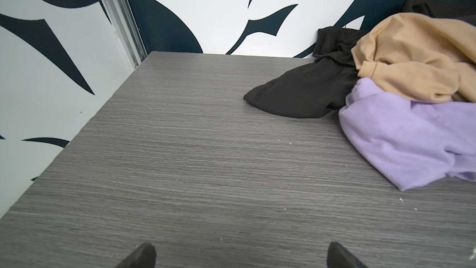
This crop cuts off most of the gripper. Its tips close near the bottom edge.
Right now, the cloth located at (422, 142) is 21.0 cm from the gripper tips.
